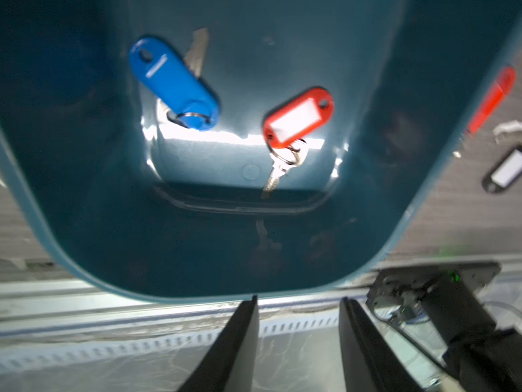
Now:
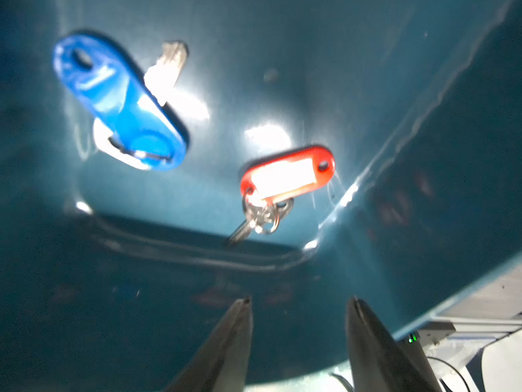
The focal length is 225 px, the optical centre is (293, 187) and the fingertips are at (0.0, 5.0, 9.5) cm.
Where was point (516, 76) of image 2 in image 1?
out of view
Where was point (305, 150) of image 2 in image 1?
[305, 92]
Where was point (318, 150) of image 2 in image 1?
[316, 90]
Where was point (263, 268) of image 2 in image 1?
[294, 210]
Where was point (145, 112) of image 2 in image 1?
[188, 86]
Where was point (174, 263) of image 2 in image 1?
[224, 215]
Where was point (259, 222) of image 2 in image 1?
[284, 168]
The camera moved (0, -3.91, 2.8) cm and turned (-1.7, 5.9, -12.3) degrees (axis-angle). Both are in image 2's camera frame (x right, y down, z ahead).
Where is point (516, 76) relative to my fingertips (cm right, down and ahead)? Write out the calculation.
In image 1: out of view, so can't triangulate
Estimated depth ≈ 8.0 cm
Right of the camera ≈ 7.9 cm
Down from the camera ≈ -3.7 cm
From the fingertips = (right, down, depth) − fingertips = (7.9, -3.7, 8.0) − (0.0, 5.0, 9.5) = (7.9, -8.7, -1.5) cm
If I closed now, would that point be between the fingertips? no
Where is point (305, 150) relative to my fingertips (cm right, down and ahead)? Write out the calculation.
In image 1: (305, 92)
Lens distortion: small, but non-square pixels can throw off triangulation
Estimated depth ≈ 10.9 cm
Right of the camera = (x − centre x) × depth / focal length = (305 − 293) × 10.9 / 225 = 0.6 cm
Down from the camera = (y − centre y) × depth / focal length = (150 − 187) × 10.9 / 225 = -1.8 cm
From the fingertips = (right, down, depth) − fingertips = (0.6, -1.8, 10.9) − (0.0, 5.0, 9.5) = (0.6, -6.8, 1.4) cm
If I closed now, would that point be between the fingertips? no
